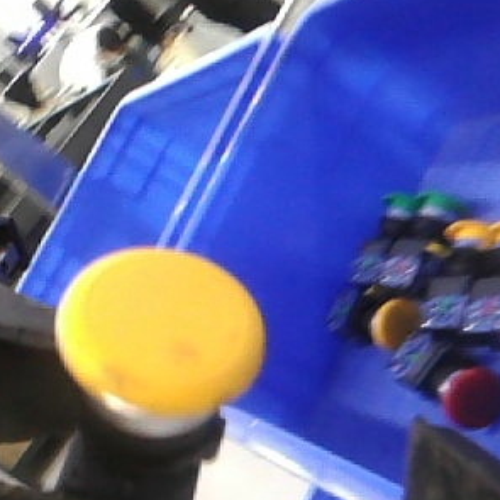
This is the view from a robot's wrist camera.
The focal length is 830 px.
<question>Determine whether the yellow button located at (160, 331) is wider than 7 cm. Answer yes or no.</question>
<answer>No.</answer>
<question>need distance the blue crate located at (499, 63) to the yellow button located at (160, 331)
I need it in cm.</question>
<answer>51.6 cm.</answer>
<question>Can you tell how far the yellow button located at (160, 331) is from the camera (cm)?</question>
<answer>14.4 cm.</answer>
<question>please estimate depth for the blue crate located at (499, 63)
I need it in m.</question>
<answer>0.574 m.</answer>
